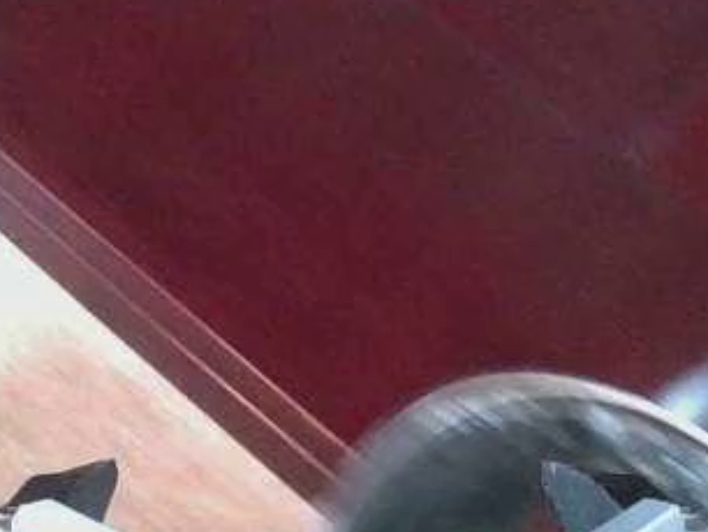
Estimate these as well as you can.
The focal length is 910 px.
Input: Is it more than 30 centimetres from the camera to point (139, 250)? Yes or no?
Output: yes
